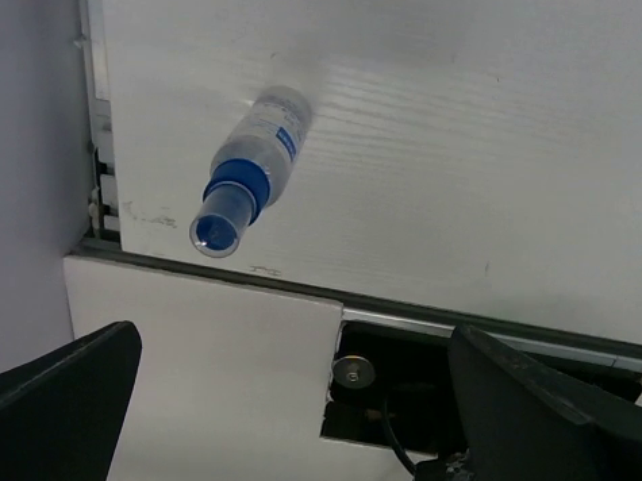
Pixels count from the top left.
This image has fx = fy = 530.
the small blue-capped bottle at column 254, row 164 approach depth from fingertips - 78 millimeters
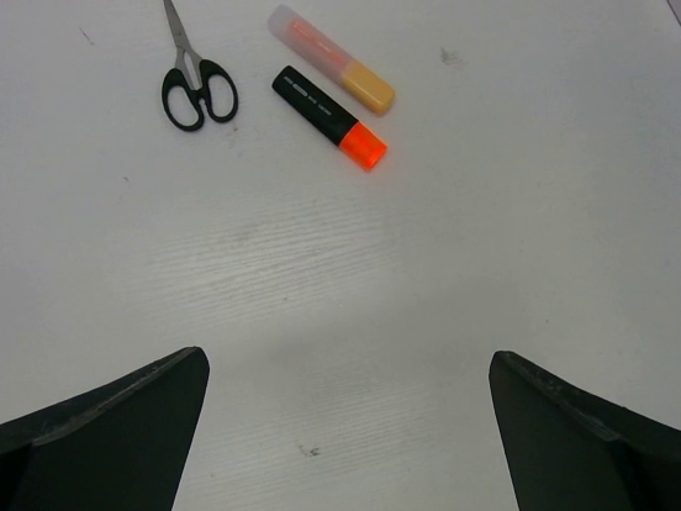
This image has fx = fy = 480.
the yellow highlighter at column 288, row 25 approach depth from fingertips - 339 millimeters
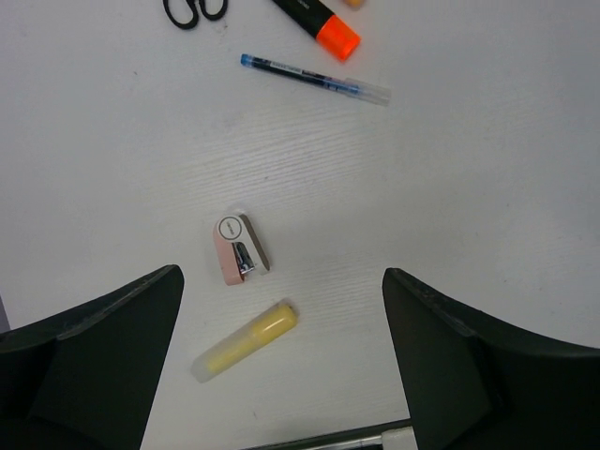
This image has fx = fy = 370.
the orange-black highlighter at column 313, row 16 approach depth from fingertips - 267 millimeters
